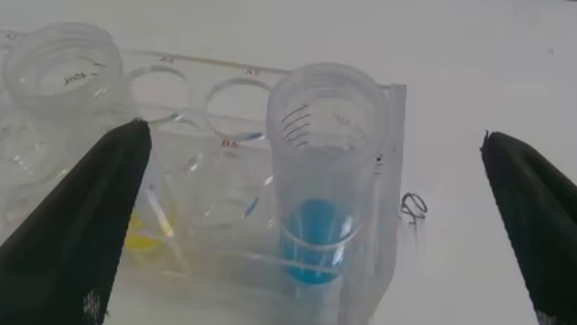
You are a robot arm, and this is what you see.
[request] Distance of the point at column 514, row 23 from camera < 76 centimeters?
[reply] Yes.
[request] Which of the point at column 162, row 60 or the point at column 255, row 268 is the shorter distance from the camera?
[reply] The point at column 255, row 268.
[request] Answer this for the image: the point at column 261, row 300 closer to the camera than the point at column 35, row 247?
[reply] No.
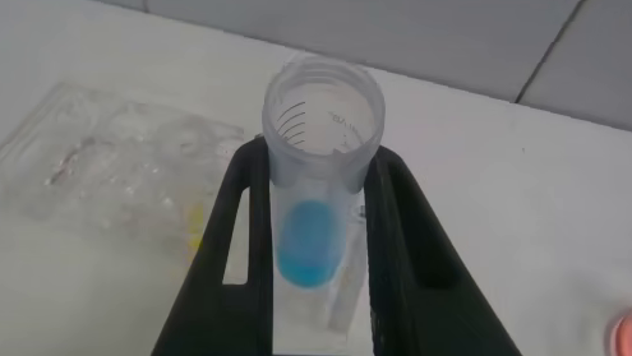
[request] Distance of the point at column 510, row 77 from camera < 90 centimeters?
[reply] Yes.
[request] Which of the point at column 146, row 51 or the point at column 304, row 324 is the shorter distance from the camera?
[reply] The point at column 304, row 324.
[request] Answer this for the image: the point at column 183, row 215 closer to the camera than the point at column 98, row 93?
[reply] Yes.
